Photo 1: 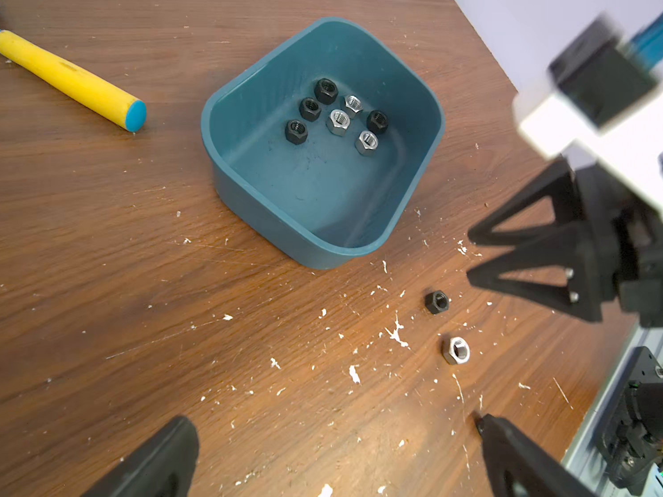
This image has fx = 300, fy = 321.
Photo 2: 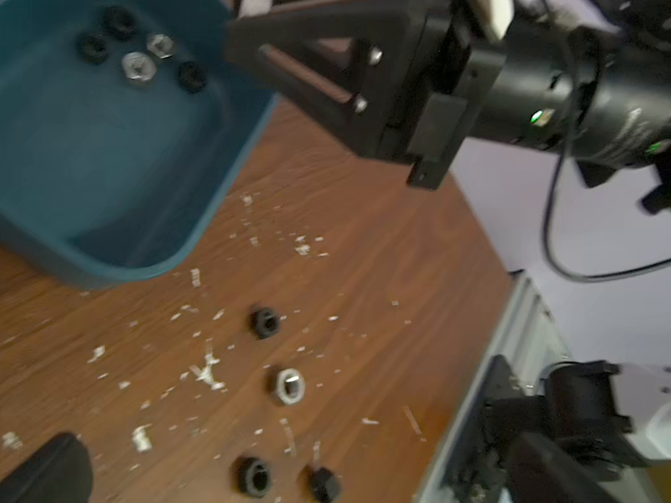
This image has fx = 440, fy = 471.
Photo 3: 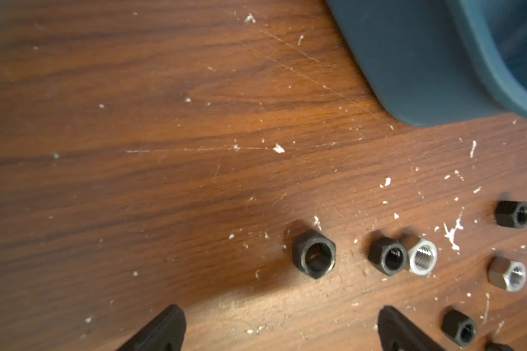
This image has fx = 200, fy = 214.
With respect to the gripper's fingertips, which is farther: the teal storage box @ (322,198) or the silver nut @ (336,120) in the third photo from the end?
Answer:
the silver nut
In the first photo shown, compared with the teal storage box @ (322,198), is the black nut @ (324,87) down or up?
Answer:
up
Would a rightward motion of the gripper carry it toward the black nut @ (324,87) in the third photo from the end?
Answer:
nope
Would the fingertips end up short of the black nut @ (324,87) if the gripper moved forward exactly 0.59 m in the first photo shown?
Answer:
nope
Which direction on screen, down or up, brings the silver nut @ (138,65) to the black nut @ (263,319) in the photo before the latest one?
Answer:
down
